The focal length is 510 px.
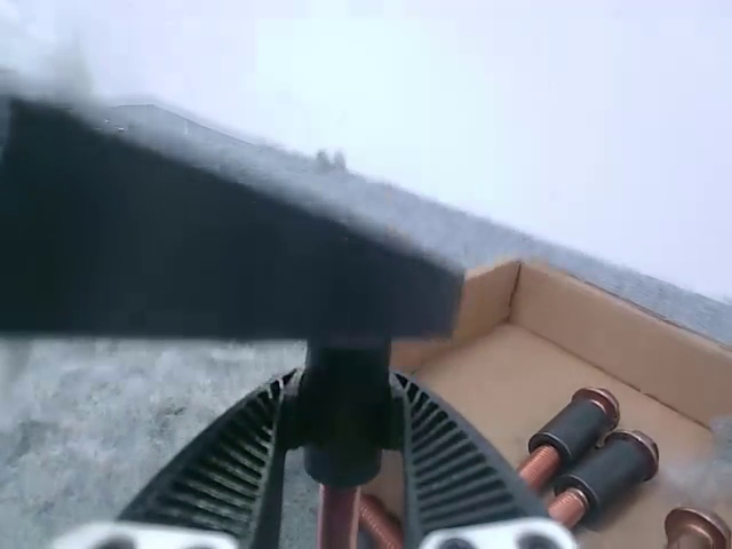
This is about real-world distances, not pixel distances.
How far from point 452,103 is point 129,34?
0.441 meters

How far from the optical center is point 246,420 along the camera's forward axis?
0.099 metres

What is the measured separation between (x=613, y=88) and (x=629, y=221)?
10.1 cm

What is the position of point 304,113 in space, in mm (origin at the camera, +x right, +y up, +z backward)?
(-76, 168, -536)

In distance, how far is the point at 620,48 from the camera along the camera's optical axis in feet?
1.211

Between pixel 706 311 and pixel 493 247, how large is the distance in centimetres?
15.6

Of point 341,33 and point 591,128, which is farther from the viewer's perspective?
point 341,33

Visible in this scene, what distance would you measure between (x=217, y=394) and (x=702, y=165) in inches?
14.07

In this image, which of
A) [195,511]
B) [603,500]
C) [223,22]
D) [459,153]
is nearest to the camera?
[195,511]

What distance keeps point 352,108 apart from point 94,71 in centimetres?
42.3

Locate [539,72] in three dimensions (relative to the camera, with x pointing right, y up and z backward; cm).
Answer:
(12.6, 15.8, -40.4)

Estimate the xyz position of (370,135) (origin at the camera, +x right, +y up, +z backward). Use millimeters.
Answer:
(-8, 136, -503)

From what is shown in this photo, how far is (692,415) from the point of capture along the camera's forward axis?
9.62 inches

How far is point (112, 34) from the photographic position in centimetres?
65.4

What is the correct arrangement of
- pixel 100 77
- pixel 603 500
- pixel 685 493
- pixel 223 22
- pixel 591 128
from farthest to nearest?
pixel 100 77
pixel 223 22
pixel 591 128
pixel 685 493
pixel 603 500

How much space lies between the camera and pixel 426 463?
0.090 metres

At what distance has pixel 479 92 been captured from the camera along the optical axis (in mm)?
432

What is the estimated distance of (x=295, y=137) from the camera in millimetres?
553

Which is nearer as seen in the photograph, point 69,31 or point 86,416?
point 86,416

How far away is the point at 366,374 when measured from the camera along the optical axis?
0.350 feet

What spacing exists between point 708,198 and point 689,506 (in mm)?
254

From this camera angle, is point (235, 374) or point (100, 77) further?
point (100, 77)

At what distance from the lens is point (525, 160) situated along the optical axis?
43.1cm
